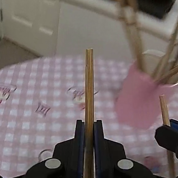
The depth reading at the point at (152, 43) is 50.8 cm.
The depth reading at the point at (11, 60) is 145.9 cm.
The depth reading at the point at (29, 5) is 129.3 cm.
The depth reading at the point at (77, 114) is 32.8 cm.
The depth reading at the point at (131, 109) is 30.2 cm.
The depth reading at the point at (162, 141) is 13.7 cm.
